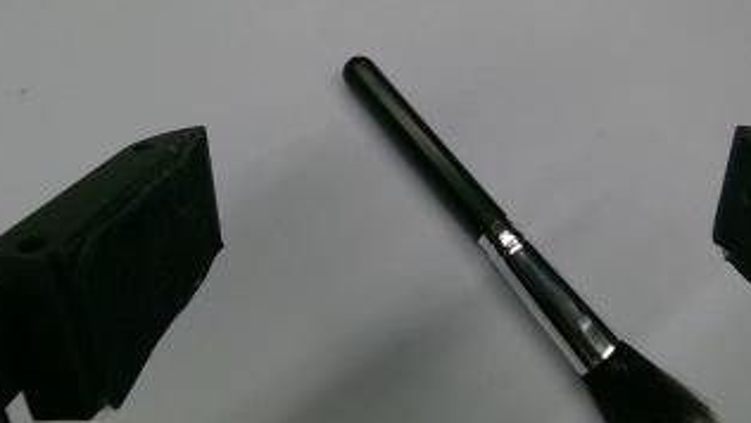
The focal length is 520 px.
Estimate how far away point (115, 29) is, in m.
0.176
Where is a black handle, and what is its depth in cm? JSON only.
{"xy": [474, 207], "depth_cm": 15.4}
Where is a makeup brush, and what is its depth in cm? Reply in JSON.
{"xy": [642, 398], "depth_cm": 13.1}
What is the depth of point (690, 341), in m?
0.152
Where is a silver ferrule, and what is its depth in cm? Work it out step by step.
Position in the image: (585, 341)
Opposite edges: (490, 233), (603, 362)
Size in pixels = √((603 − 490)² + (362 − 233)²) = 171 px
Real size ≈ 4.5 cm
Distance from the camera = focal length × real size ÷ size in pixels = 520 × 4.5 ÷ 171 = 13.7 cm
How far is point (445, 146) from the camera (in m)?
0.165
